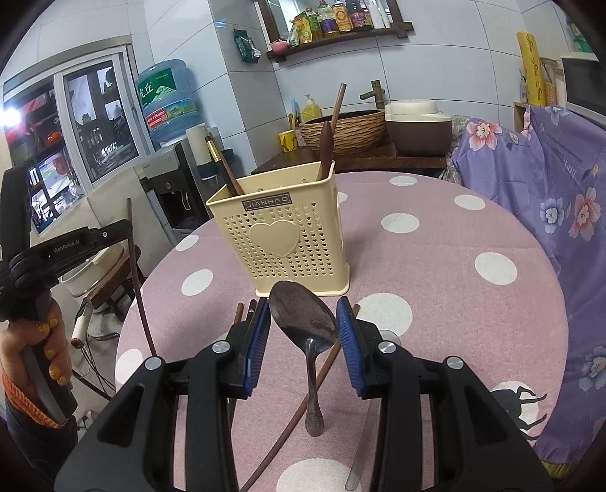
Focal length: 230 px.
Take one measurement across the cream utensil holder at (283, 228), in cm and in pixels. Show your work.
Actual span ≈ 13.2 cm
Edge pixels: (229, 242), (341, 226)
Span in the image = sqrt((341 - 229)^2 + (242 - 226)^2) = 113 px
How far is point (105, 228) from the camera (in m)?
0.163
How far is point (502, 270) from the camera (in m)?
0.235
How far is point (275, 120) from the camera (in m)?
1.112
